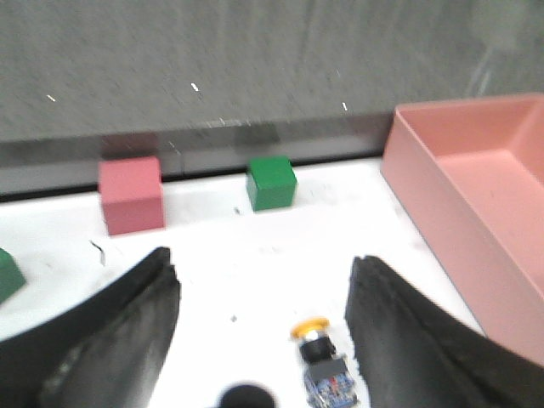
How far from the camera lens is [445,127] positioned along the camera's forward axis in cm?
55.4

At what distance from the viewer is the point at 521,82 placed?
61.3 cm

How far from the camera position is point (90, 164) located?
470 mm

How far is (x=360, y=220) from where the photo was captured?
513 millimetres

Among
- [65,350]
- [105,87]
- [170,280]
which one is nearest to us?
[65,350]

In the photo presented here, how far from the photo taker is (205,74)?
537 millimetres

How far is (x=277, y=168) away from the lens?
493mm

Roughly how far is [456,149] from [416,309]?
0.564m

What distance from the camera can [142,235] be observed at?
1.526 feet

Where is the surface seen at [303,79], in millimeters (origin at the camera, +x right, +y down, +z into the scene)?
(40, -140, 554)

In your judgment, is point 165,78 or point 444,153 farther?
point 444,153

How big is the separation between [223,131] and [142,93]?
4.25 inches

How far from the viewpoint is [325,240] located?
48.7cm

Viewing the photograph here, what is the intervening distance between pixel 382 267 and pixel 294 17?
65.4cm

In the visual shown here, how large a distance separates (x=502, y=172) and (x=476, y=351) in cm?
60.3

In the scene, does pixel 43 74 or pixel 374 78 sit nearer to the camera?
pixel 43 74

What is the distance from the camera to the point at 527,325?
358 millimetres

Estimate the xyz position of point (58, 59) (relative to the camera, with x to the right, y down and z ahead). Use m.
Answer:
(-0.268, -0.157, 0.525)

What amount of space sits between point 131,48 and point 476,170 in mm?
506

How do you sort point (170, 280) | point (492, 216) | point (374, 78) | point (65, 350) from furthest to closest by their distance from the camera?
point (374, 78) > point (492, 216) > point (170, 280) > point (65, 350)

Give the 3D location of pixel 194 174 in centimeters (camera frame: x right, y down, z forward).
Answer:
(-10.0, -1.3, 52.9)

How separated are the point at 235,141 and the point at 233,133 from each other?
0.013 metres

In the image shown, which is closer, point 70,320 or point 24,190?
point 70,320
